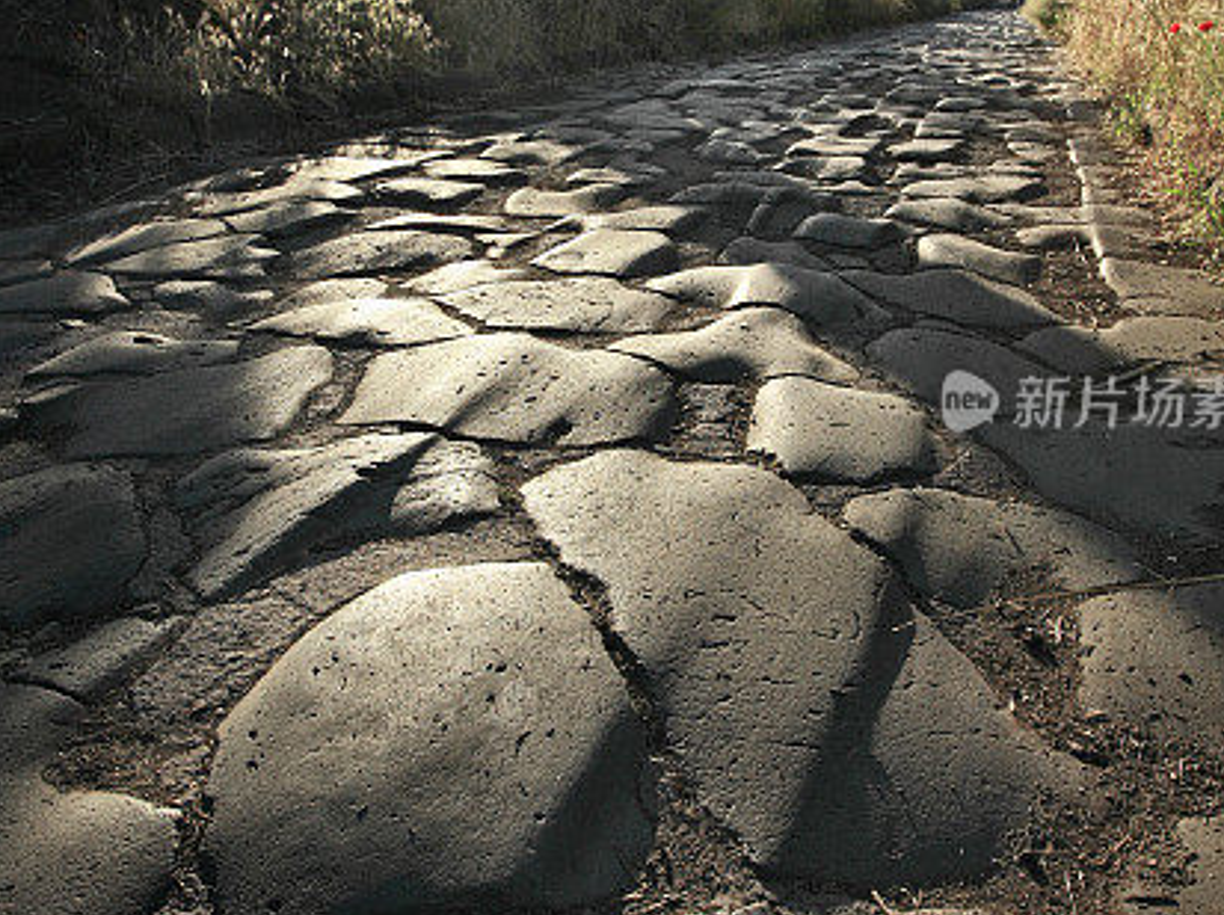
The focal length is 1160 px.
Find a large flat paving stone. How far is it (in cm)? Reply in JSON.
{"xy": [798, 676], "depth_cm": 126.8}
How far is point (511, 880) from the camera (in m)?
1.110
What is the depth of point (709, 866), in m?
1.127
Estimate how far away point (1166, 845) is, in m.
1.148
